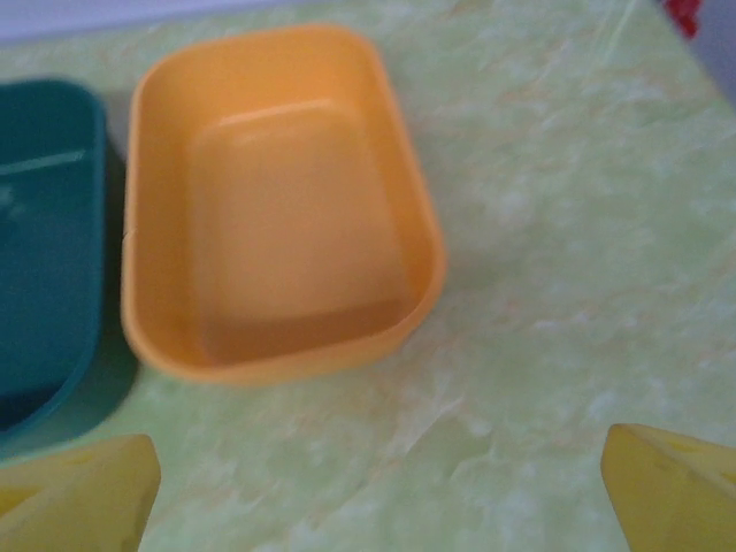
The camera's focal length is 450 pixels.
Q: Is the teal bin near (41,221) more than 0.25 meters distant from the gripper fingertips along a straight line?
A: Yes.
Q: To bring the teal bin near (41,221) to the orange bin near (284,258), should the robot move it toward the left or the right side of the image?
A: Right.
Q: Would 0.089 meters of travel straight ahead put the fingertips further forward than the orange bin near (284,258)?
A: No.
